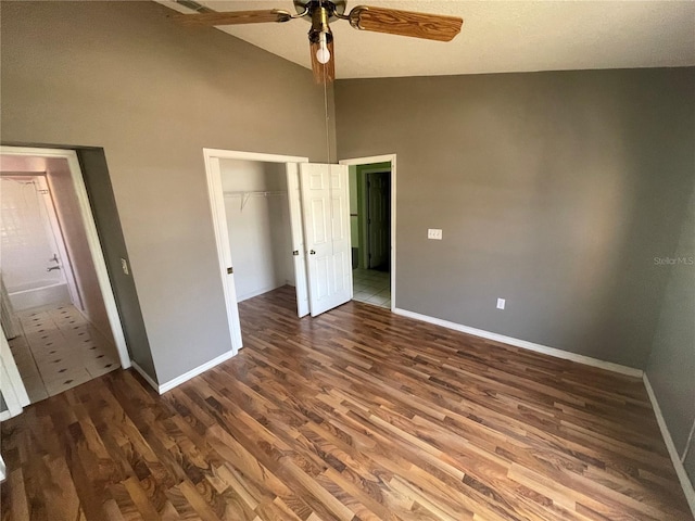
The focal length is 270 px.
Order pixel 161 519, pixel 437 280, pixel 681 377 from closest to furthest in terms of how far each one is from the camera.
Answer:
pixel 161 519 < pixel 681 377 < pixel 437 280

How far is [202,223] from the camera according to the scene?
2.44 meters

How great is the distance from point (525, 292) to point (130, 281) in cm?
358

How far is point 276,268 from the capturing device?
4.90 meters

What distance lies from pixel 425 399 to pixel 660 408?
1.65 meters

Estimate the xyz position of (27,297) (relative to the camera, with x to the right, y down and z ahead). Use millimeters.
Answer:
(-4837, 567, 4137)

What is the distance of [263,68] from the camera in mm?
2715

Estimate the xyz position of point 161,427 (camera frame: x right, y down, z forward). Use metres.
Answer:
(-1.38, 1.23, 2.02)

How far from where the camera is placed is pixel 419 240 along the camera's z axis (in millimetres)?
3322

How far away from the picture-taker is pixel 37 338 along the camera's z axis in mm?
3330

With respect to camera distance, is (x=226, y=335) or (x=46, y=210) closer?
(x=226, y=335)

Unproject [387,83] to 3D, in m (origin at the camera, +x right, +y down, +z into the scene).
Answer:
(0.45, -2.02, 3.11)

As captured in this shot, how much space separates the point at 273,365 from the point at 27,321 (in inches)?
150

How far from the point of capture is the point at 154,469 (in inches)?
67.4

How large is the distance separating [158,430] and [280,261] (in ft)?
10.4

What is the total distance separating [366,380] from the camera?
2.47 m

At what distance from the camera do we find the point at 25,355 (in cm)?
297

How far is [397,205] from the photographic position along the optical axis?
3.38 metres

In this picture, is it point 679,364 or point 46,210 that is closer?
point 679,364

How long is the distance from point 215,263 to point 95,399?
1.48 meters

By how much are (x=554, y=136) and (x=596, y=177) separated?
1.60ft

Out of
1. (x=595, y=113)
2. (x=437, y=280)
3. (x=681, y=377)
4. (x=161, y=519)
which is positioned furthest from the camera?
(x=437, y=280)

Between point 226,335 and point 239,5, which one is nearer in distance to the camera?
point 239,5
